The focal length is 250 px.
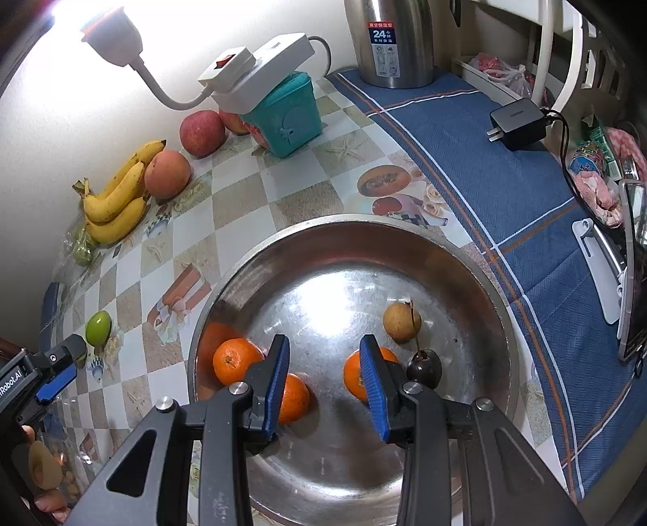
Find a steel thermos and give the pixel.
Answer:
(394, 41)

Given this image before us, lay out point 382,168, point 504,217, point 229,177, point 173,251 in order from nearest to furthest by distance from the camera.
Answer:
point 504,217
point 382,168
point 173,251
point 229,177

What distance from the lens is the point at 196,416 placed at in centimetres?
6.5

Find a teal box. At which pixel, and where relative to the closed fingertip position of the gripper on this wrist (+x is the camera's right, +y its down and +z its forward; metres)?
(286, 117), offset (-0.038, -0.206, 0.091)

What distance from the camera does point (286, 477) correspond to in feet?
0.471

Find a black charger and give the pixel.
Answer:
[518,123]

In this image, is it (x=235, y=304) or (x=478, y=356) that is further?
(x=235, y=304)

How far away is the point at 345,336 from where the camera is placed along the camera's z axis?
179 mm

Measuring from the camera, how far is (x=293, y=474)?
14.6 centimetres

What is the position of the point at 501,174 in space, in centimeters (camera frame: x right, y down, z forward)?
(18.7, -10.8, 19.2)

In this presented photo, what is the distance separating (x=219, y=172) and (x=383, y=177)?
0.212 m

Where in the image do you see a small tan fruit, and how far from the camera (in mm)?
(398,322), 151 mm

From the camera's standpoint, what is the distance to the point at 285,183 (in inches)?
9.78

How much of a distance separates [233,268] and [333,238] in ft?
0.266

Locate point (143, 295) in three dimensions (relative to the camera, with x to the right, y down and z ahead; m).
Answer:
(-0.223, 0.021, 0.250)

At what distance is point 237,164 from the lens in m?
0.286

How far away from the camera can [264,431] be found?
0.064 meters

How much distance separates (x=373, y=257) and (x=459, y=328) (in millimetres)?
84

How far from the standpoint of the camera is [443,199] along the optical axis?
0.646 feet

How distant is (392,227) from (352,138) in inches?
6.00

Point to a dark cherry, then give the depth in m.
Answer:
(424, 368), 0.138 m

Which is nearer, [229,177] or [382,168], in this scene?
[382,168]

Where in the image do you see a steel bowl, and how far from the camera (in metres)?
(464,262), 0.143 metres
